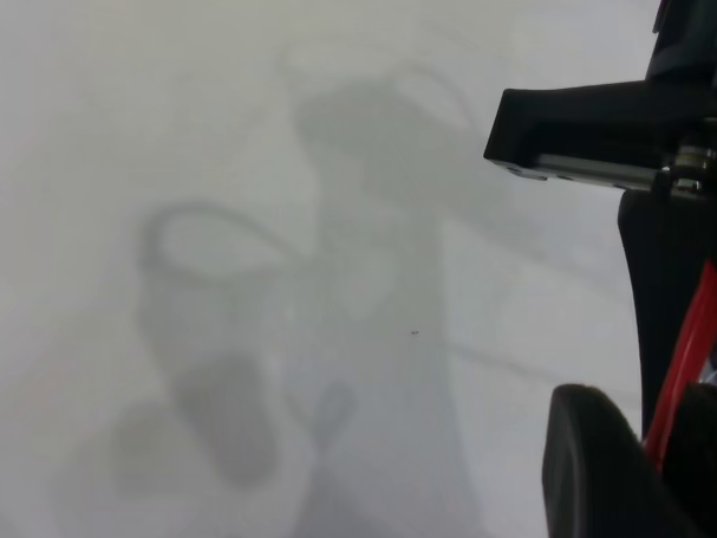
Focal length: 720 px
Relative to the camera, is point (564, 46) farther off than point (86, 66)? Yes
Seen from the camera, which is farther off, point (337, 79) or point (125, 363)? point (337, 79)
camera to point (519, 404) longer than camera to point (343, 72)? No
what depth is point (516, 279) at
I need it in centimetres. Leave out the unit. 31.2
